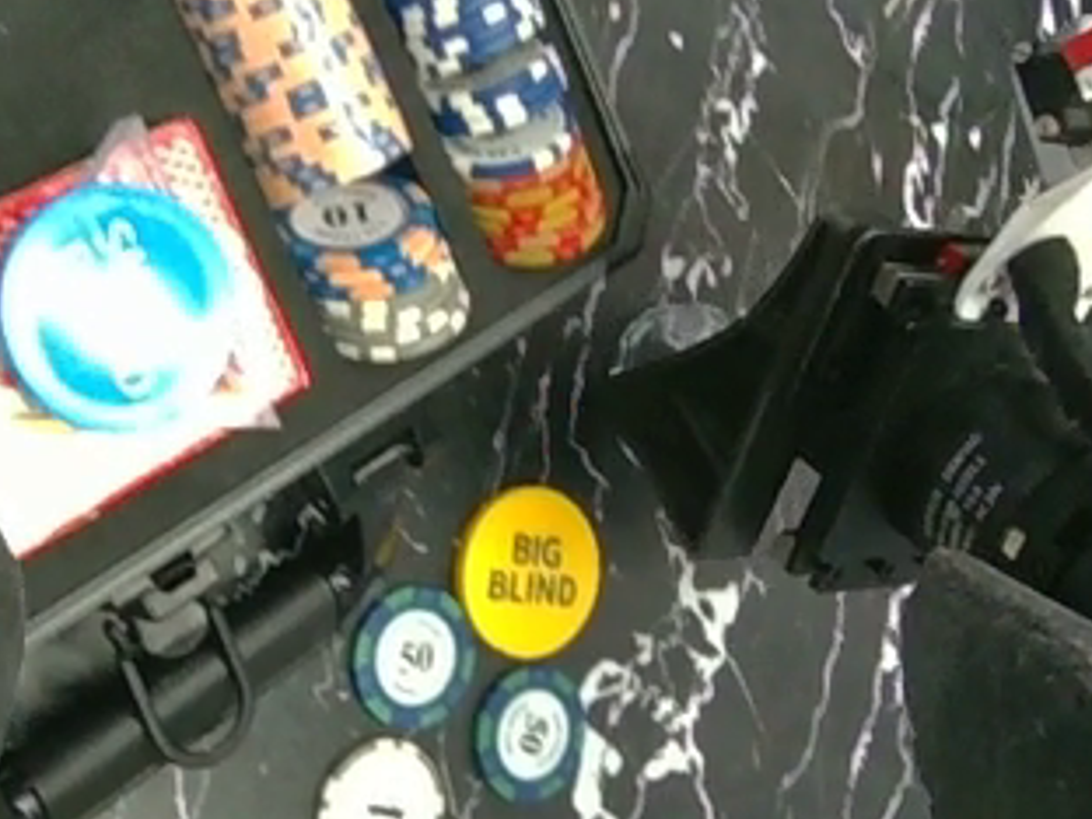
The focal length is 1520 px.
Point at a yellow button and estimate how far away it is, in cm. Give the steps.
Position in the image: (526, 547)
Edge pixels: (528, 488), (528, 659)
Size in the image = 659 - 488 = 171 px
Actual size ≈ 5.0 cm
Depth = focal length × actual size / size in the image = 1520 × 5.0 / 171 = 44.4 cm
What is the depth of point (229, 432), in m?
0.335
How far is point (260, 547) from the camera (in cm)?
39.9
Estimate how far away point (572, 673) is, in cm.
46.2
